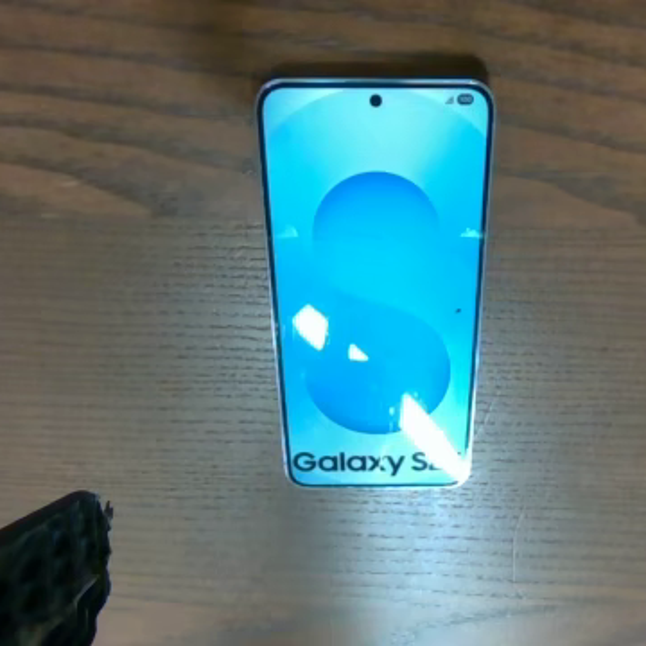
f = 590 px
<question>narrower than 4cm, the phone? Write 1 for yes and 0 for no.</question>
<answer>0</answer>
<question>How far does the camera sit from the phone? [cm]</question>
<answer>17.1cm</answer>
